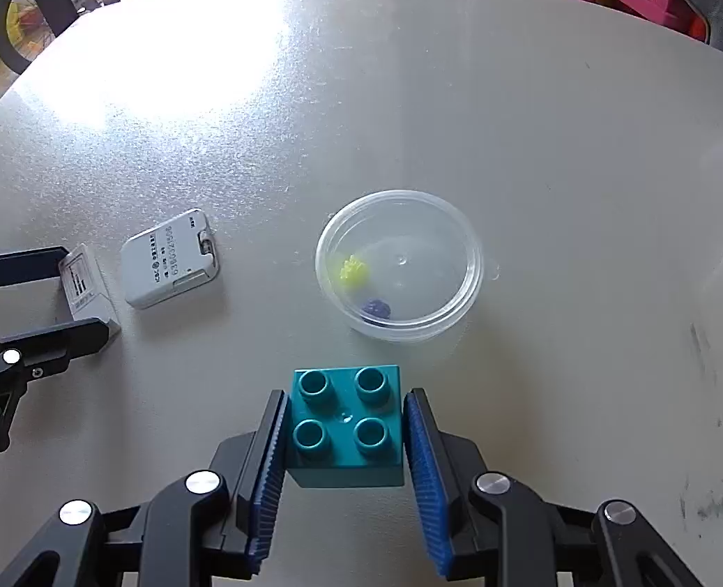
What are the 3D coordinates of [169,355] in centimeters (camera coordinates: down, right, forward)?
(2.6, -8.1, 16.7)

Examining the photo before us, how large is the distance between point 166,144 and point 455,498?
0.243 meters

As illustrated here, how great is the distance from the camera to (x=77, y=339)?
0.151 metres

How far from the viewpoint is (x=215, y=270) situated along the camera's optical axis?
18.0 centimetres

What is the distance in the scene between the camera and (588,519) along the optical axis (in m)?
0.069

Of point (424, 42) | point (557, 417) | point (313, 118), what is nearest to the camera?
point (557, 417)

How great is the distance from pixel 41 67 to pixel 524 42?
49.3 centimetres

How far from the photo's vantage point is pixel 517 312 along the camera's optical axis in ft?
0.538

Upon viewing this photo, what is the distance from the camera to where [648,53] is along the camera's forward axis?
0.249 m

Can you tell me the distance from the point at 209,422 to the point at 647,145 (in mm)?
271

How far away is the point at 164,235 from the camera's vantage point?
0.186 m

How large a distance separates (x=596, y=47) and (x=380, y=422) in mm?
315

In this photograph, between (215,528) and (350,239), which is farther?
(350,239)

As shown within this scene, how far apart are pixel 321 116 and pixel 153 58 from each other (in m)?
0.188

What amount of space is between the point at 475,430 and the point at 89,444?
160 millimetres

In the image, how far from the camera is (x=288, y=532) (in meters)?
0.133

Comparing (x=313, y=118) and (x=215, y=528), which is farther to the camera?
(x=313, y=118)

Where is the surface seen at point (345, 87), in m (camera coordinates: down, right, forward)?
(-0.123, -0.009, 0.236)

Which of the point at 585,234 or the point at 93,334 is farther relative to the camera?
the point at 585,234

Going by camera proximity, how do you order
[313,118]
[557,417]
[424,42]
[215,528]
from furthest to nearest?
[424,42]
[313,118]
[557,417]
[215,528]

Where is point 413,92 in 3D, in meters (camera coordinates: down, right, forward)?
(-0.117, 0.031, 0.229)

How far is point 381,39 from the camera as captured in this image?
0.260m

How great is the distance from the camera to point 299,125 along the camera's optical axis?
22.3 centimetres
